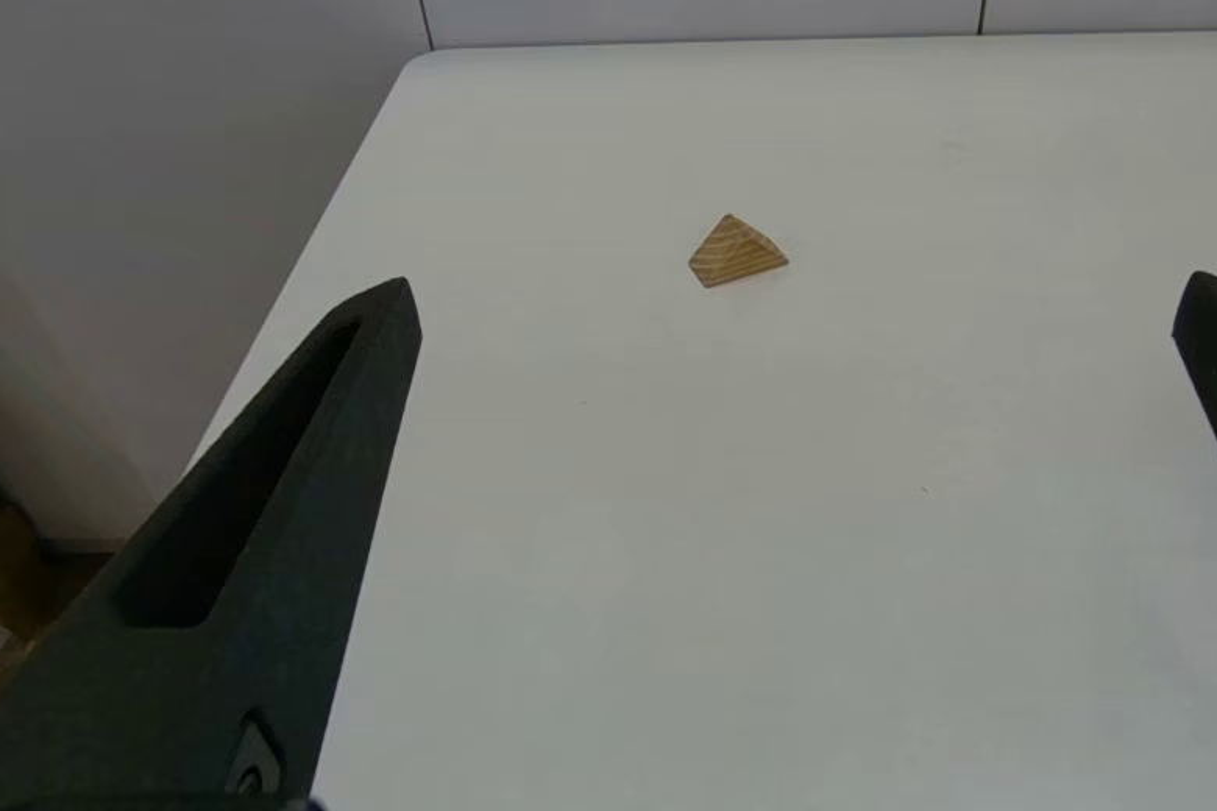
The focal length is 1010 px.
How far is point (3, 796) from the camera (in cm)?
5.7
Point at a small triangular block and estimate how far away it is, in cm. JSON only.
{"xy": [734, 253], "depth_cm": 52.7}
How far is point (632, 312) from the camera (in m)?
0.498
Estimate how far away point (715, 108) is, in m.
0.650
